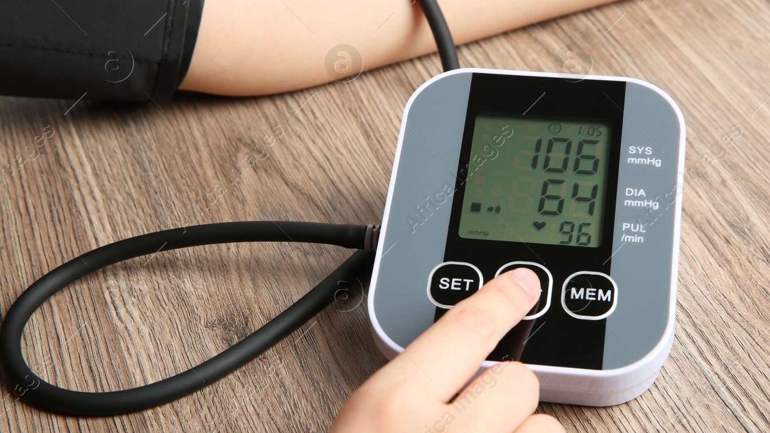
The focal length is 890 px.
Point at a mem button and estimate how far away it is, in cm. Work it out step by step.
Location: (589, 295)
Edge pixels: (561, 296), (617, 295)
Size in the image = sqrt((617 - 561)^2 + (296 - 295)^2) = 56 px
Physical size ≈ 1.9 cm
Distance = focal length * physical size / size in the image = 890 * 1.9 / 56 = 30.2 cm
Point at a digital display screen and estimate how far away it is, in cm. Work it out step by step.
Location: (536, 180)
Edge pixels: (466, 190), (608, 170)
Size in the image = sqrt((608 - 466)^2 + (190 - 170)^2) = 143 px
Physical size ≈ 5.1 cm
Distance = focal length * physical size / size in the image = 890 * 5.1 / 143 = 31.7 cm
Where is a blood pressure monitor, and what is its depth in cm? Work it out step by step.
Location: (539, 220)
Edge pixels: (424, 85), (660, 366)
Size in the image = sqrt((660 - 424)^2 + (366 - 85)^2) = 367 px
Physical size ≈ 12.8 cm
Distance = focal length * physical size / size in the image = 890 * 12.8 / 367 = 31.0 cm
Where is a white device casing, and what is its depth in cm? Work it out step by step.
Location: (547, 373)
Edge pixels: (426, 81), (632, 398)
Size in the image = sqrt((632 - 426)^2 + (398 - 81)^2) = 378 px
Physical size ≈ 12.1 cm
Distance = focal length * physical size / size in the image = 890 * 12.1 / 378 = 28.5 cm
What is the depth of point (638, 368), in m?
0.280
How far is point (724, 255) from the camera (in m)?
0.331
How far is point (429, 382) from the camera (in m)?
0.259
